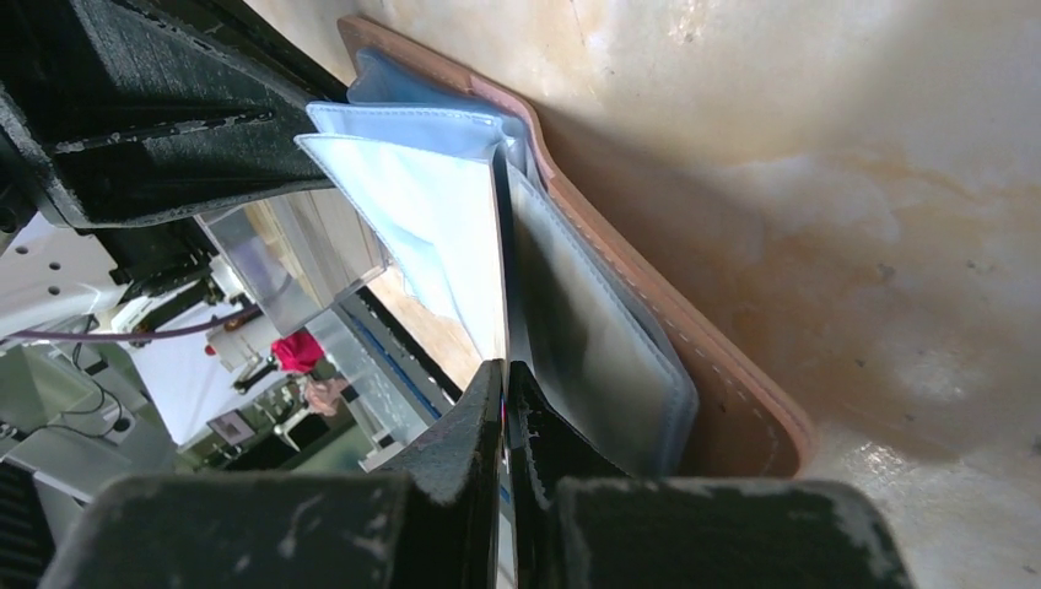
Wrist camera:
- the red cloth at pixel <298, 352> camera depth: 289 cm
